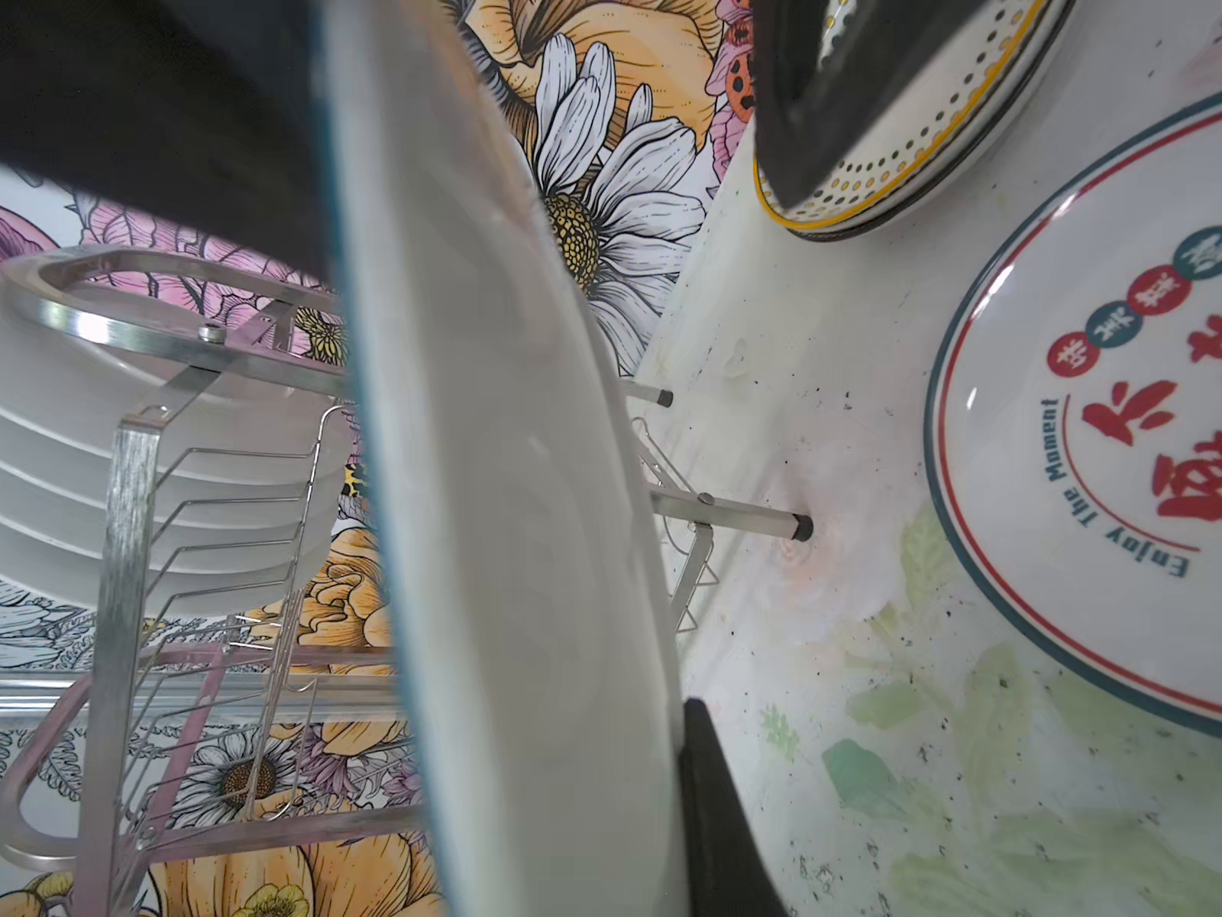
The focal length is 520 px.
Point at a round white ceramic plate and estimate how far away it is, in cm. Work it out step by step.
Pixel: (1169, 393)
Opposite edges: (1165, 121), (1165, 714)
Size in the image = 714 − 121 = 593 px
Physical size ≈ 19.5 cm
Depth = focal length × physical size ÷ size in the image = 520 × 19.5 ÷ 593 = 17.1 cm
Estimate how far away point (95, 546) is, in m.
0.22
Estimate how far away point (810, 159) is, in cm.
8.0
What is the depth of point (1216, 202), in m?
0.19
